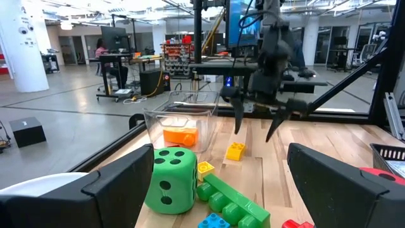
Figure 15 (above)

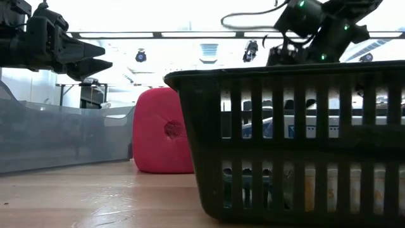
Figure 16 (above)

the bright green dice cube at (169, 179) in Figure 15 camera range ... 0.30m
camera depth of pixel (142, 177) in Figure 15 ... 0.09m
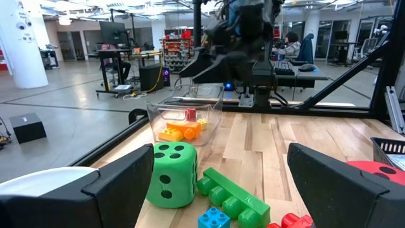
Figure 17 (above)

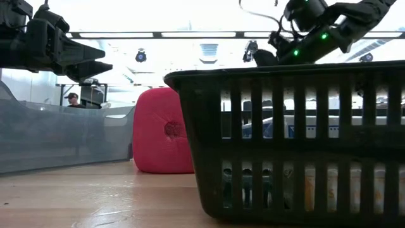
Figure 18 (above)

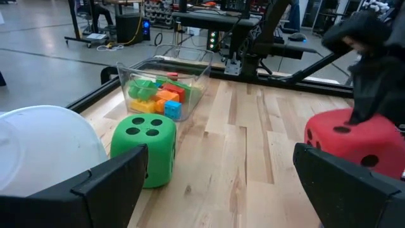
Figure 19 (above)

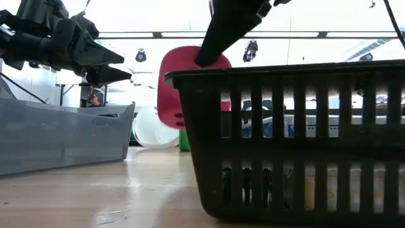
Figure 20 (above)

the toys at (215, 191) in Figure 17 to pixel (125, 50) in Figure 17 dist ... 3.96m
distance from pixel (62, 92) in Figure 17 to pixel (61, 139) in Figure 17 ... 2.61m
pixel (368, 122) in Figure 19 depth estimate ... 0.23m
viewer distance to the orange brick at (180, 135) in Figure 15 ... 0.51m
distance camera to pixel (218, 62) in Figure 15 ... 1.31m
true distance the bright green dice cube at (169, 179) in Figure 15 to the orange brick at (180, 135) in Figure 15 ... 0.22m
